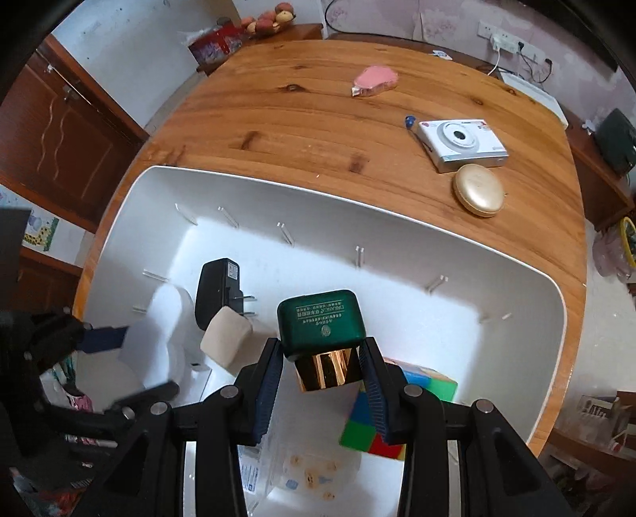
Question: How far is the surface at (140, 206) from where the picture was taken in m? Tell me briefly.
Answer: The depth is 0.157 meters.

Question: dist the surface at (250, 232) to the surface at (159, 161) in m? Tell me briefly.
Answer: approx 0.225 meters

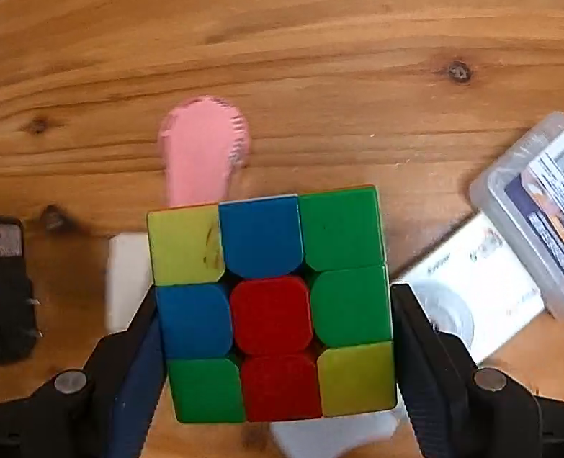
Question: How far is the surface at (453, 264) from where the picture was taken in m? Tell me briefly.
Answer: The depth is 0.183 meters.

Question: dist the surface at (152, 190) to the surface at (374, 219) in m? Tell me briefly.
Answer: approx 0.178 meters

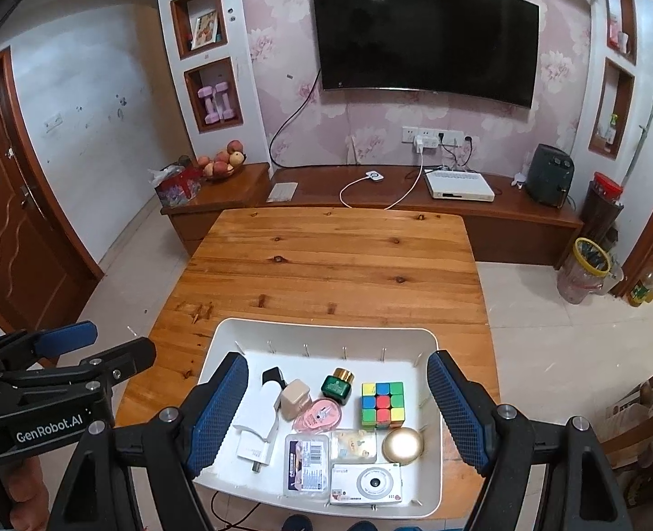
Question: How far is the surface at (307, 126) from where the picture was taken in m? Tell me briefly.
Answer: The depth is 1.344 meters.

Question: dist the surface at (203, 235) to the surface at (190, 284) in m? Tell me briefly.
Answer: approx 0.821 meters

